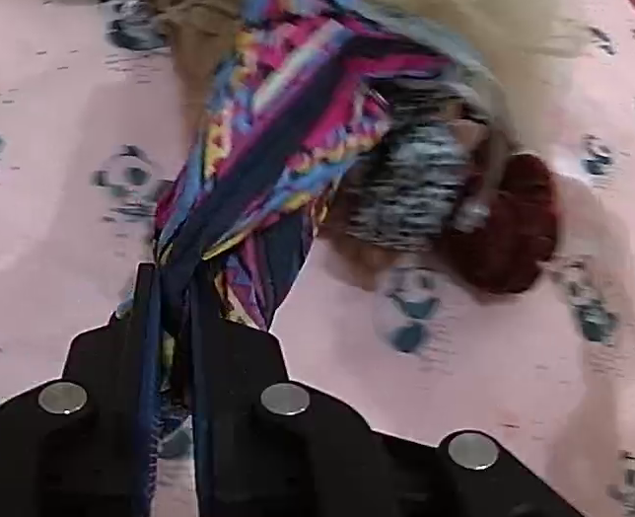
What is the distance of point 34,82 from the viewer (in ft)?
0.631

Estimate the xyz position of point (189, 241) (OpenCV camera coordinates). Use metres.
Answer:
(-0.024, -0.003, 0.113)

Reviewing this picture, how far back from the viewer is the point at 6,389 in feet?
0.486

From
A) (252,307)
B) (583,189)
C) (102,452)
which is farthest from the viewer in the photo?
(583,189)

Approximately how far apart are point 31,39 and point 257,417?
0.187 meters

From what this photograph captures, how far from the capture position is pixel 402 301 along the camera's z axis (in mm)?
206

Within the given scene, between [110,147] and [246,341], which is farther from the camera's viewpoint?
[110,147]

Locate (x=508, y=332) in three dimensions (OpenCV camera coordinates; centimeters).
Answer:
(7.0, 2.9, 21.5)

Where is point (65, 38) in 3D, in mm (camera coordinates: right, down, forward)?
(-95, -83, 206)

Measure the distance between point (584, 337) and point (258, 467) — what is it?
189mm

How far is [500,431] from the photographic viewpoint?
0.196 meters

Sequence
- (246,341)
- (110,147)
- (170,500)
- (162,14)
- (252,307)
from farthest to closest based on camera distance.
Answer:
(162,14) → (110,147) → (170,500) → (252,307) → (246,341)

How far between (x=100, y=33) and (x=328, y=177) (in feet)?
0.453

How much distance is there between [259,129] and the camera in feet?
0.391

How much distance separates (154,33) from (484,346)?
6.82 inches

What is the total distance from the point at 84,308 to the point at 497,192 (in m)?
0.138

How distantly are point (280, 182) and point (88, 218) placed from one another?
86 mm

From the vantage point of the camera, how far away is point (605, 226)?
261 millimetres

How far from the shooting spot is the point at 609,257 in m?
0.253

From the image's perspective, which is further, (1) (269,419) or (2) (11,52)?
(2) (11,52)

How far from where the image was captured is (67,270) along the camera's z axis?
16.9 cm

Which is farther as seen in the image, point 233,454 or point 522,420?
point 522,420

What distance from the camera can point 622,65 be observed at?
344 millimetres
